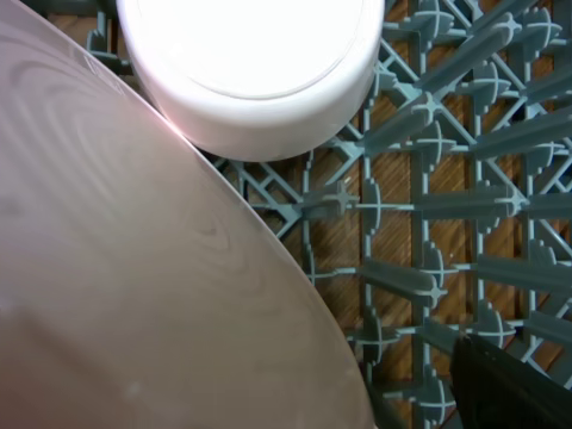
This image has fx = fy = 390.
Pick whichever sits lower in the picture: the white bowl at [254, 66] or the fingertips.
the fingertips

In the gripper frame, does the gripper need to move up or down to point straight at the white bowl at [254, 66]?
up

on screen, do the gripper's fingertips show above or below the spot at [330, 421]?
above

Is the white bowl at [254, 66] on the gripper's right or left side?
left

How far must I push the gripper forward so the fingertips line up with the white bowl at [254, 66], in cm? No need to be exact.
7 cm

